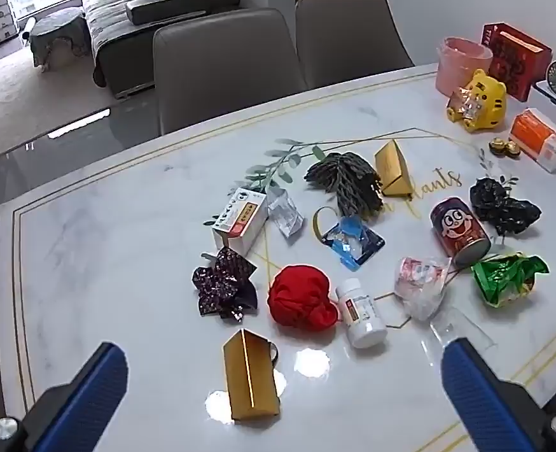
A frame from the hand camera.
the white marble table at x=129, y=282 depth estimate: 0.532m
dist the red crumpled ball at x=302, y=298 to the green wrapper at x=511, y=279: 0.269m
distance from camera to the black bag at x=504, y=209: 0.543m
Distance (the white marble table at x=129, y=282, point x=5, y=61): 4.615m
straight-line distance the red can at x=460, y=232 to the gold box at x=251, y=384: 0.339m
